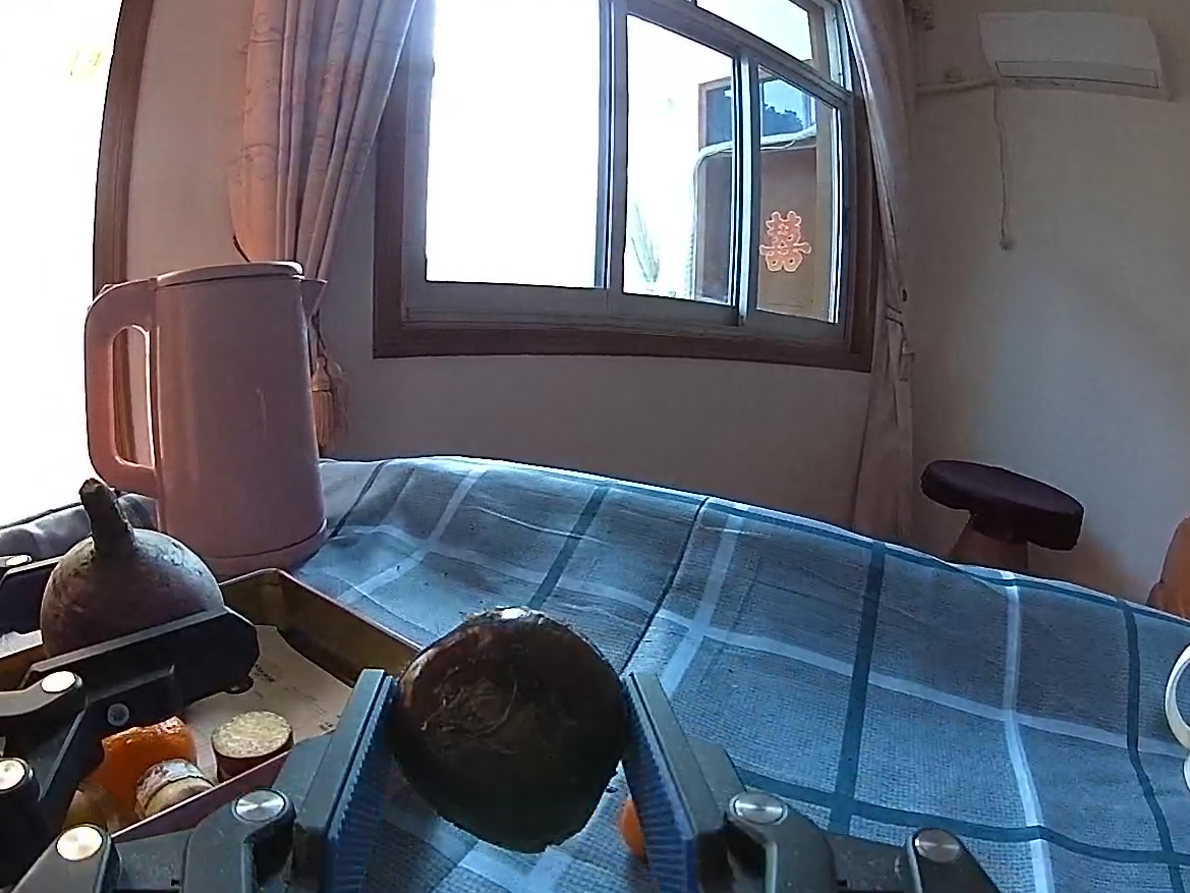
Query: In this frame rotated by 180 degrees, is the dark brown round fruit near (509,725) to the right or left of the pink kettle near (232,478)?
(a) right
(b) left
Result: (b)
Query: If I tell someone standing where the camera is to look right of the pink kettle near (232,478) to find the dark brown round fruit near (509,725), is that correct advice?
(a) yes
(b) no
Result: (a)
Query: Towing the dark brown round fruit near (509,725) and the pink kettle near (232,478) away from the lens together, is the pink kettle near (232,478) the trailing one?
(a) no
(b) yes
Result: (a)
Query: Stretching a string straight from the camera to each, which of the dark brown round fruit near (509,725) or the pink kettle near (232,478) needs less string?
(a) the dark brown round fruit
(b) the pink kettle
Result: (a)
